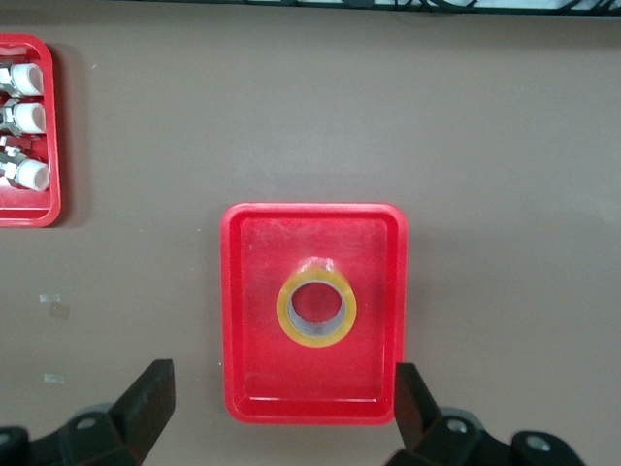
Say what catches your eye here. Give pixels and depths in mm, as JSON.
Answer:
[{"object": "tape", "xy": [316, 311], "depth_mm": 571}, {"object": "tray", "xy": [242, 392], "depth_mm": 578}]

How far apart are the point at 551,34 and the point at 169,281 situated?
0.657 m

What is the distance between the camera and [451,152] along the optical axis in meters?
0.541

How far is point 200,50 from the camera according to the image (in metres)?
0.534

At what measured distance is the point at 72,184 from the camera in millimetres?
559

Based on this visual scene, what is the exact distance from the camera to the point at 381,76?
53.2 cm

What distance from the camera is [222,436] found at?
23.52 inches

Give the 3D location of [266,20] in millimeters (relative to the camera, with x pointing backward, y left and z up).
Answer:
(-527, 66, 302)

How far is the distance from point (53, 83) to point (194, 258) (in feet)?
1.032

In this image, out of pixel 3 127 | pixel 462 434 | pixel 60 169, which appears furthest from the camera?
pixel 60 169

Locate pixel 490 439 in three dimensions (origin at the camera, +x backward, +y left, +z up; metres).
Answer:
(-0.106, -0.051, -0.058)

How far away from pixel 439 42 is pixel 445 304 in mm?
379

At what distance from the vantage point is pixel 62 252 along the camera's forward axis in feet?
1.872

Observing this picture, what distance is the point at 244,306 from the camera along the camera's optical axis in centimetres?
57.2

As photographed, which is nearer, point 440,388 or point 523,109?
point 523,109

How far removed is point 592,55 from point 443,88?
0.210 metres

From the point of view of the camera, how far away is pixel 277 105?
1.770 ft

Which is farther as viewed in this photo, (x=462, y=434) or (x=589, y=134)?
(x=589, y=134)
